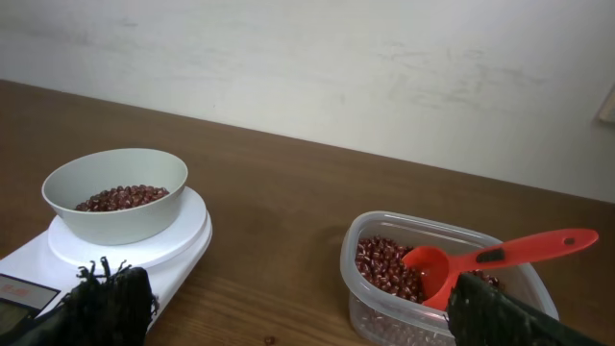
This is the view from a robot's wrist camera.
gap fingertips the bowl at (106, 169): 0.33 m
the scale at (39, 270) lateral side vs the fingertips: left
the red scoop separation from fingertips: 0.18 m
